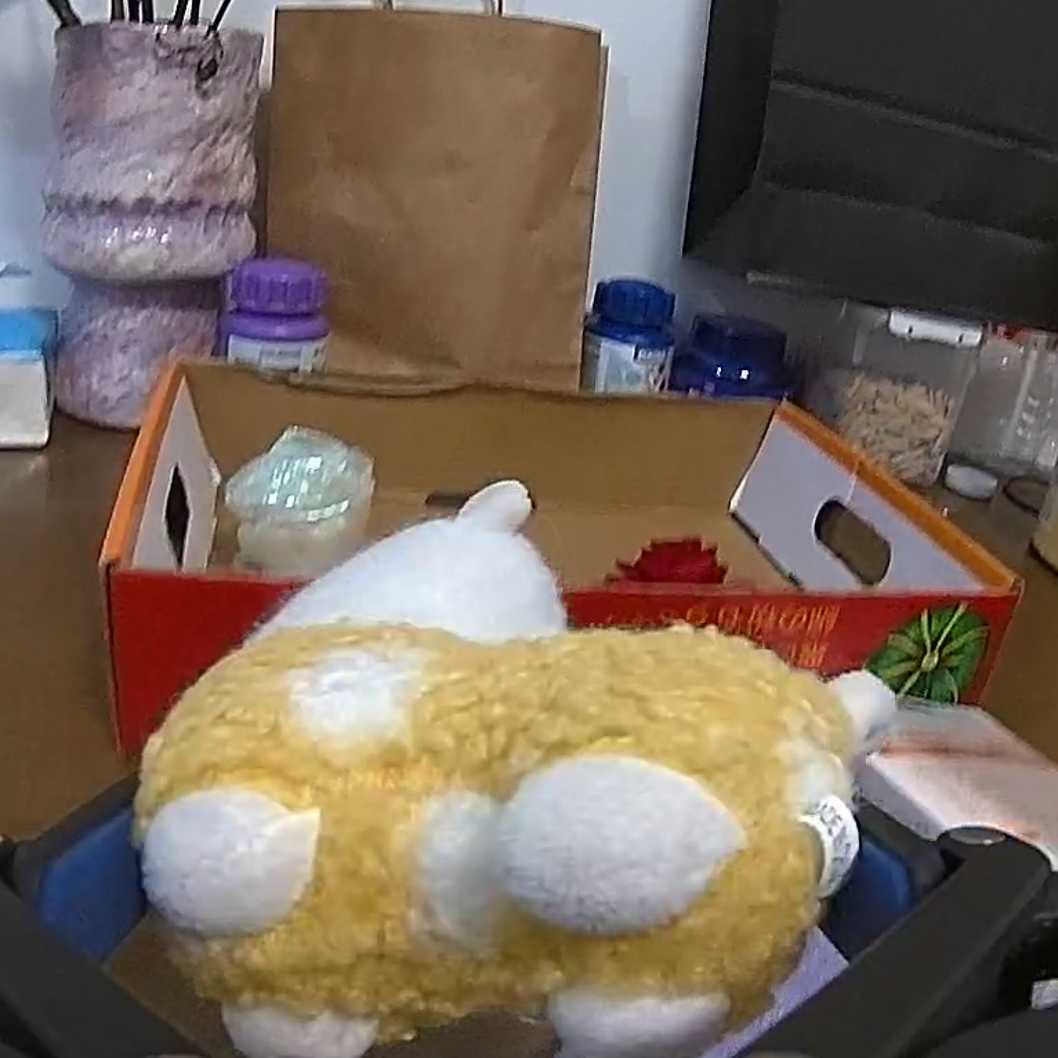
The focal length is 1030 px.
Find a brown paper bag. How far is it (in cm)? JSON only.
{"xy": [435, 145], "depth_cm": 58.0}
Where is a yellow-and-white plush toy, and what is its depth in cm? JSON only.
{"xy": [420, 805], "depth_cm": 10.5}
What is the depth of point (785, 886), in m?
0.098
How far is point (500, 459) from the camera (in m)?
0.533
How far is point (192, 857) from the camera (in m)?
0.101
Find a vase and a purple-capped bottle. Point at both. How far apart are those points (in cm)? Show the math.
Vase: at (152, 170), depth ≈ 51.5 cm
Purple-capped bottle: at (275, 326), depth ≈ 56.1 cm
Gap across the image ≈ 10.2 cm
Depth gap = 56.1 − 51.5 = 4.6 cm
Total distance = √(gap across the image² + depth gap²) = √(10.2² + 4.6²) = 11.2 cm
